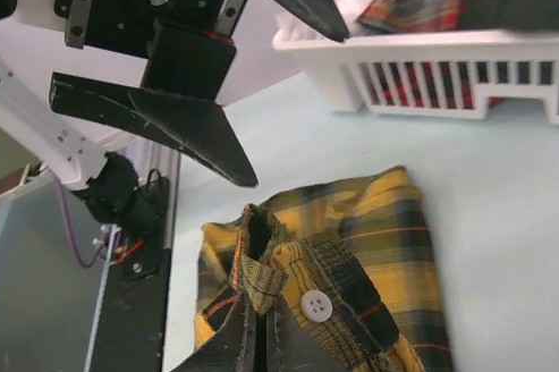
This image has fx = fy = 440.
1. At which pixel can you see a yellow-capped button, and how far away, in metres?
not in this picture
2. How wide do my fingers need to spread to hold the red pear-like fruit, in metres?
red pear-like fruit not visible
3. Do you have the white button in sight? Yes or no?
yes
